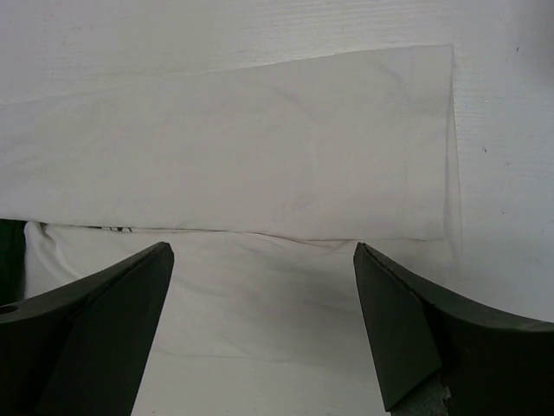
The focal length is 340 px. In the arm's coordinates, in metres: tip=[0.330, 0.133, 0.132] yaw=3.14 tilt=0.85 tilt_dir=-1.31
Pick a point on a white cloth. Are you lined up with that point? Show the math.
White cloth: pixel (320, 147)
Where the gripper would land if lowered vertically: (311, 224)
Error right in the image ≈ 0.006 m
Error up in the image ≈ 0.058 m
Image right, in the arm's axes = (cos(yaw), sin(yaw)) = (cos(3.14), sin(3.14)) = (-1.000, 0.002)
Image up, in the arm's axes = (-sin(yaw), cos(yaw)) = (-0.002, -1.000)
Move = error right * image right + error up * image up = 0.006 * (-1.000, 0.002) + 0.058 * (-0.002, -1.000) = (-0.006, -0.058) m
New position = tip + move = (0.330, 0.133) + (-0.006, -0.058) = (0.324, 0.075) m
Length of the move = sqrt((-0.006)^2 + (-0.058)^2) = 0.058 m
Lined up (within 0.02 m)? 0.058 >= 0.02, so no
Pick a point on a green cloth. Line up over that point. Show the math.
Green cloth: pixel (12, 237)
Where the gripper would land if lowered vertically: (311, 224)
Error right in the image ≈ -0.289 m
Error up in the image ≈ -0.022 m
Image right, in the arm's axes = (cos(yaw), sin(yaw)) = (cos(3.14), sin(3.14)) = (-1.000, 0.002)
Image up, in the arm's axes = (-sin(yaw), cos(yaw)) = (-0.002, -1.000)
Move = error right * image right + error up * image up = -0.289 * (-1.000, 0.002) + (-0.022) * (-0.002, -1.000) = (0.289, 0.021) m
New position = tip + move = (0.330, 0.133) + (0.289, 0.021) = (0.619, 0.154) m
Length of the move = sqrt(0.289^2 + 0.021^2) = 0.290 m
Lined up to begin with (within 0.02 m)? 0.290 >= 0.02, so no
